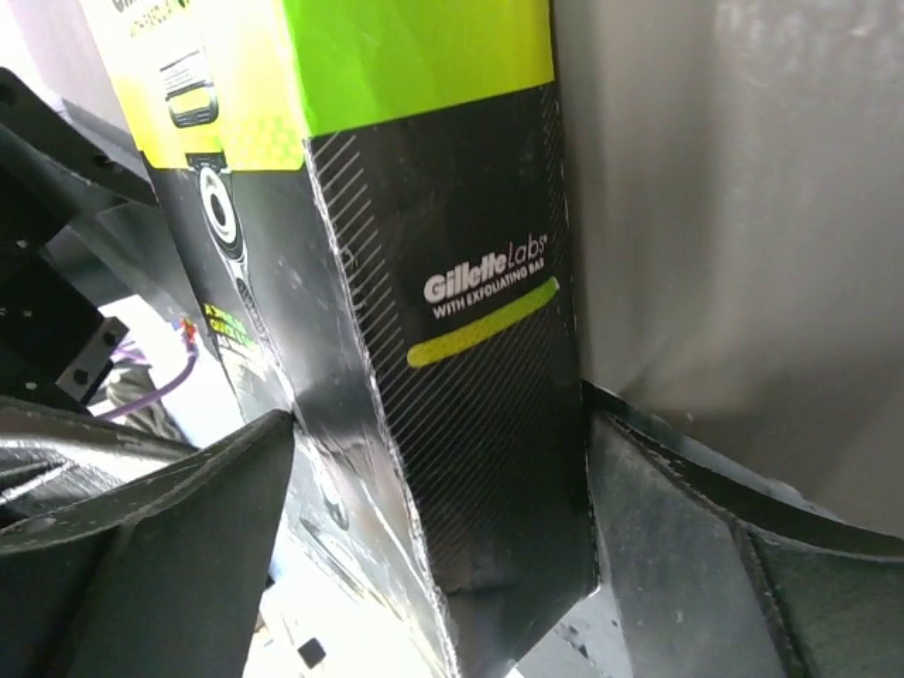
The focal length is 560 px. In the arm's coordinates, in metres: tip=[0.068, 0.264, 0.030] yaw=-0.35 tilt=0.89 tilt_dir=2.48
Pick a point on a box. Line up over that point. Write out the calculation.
Box: pixel (353, 156)
Spot straight below the gripper: (438, 418)
Gap right in the image ~ 0.010 m, ignoring height (the point only appears left of the landing spot because of the viewpoint)
Gap up in the image ~ 0.078 m
Image right, in the arm's axes = (cos(yaw), sin(yaw)) = (cos(-0.35), sin(-0.35)) = (0.939, -0.343)
Image up, in the arm's axes = (-sin(yaw), cos(yaw)) = (0.343, 0.939)
Move = gap right * image right + gap up * image up = 0.010 * (0.939, -0.343) + 0.078 * (0.343, 0.939) = (0.036, 0.070) m
Goal = tip + move = (0.068, 0.264) + (0.036, 0.070) = (0.104, 0.334) m
Length of the move = sqrt(0.036**2 + 0.070**2) = 0.079 m
Already lined up (within 0.02 m)? 0.079 >= 0.02, so no
